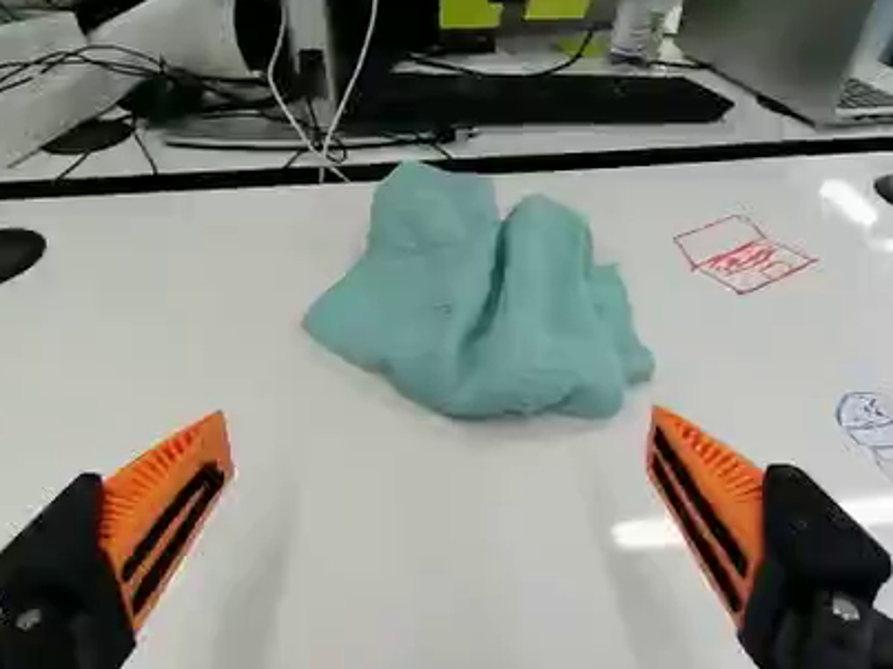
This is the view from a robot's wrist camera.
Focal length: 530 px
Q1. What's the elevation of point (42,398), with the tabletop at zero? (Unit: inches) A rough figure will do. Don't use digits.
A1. zero inches

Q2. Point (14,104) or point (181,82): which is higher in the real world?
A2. point (14,104)

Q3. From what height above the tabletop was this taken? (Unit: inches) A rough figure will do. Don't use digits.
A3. ten inches

